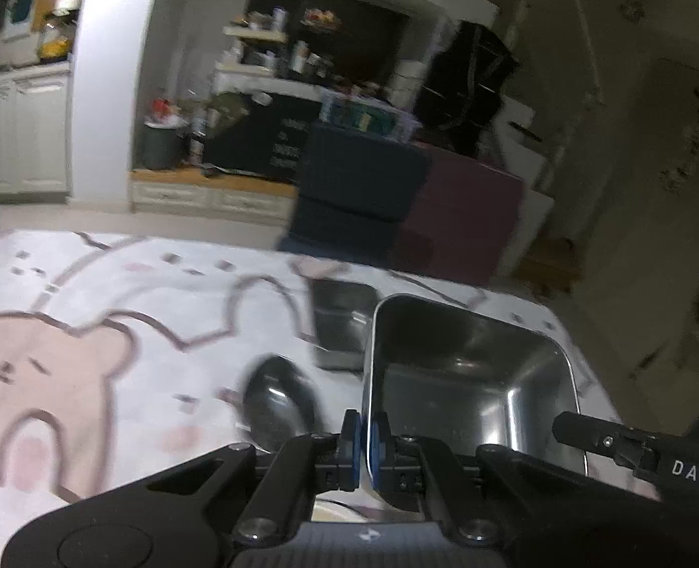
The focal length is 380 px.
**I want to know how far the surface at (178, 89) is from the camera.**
1966 mm

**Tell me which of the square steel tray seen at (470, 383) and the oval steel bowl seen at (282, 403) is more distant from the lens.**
The oval steel bowl

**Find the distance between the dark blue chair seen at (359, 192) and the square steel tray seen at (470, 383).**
1067 mm

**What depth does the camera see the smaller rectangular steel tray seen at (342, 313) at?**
544 mm

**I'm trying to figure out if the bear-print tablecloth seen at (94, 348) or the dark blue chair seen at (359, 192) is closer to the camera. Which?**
The bear-print tablecloth

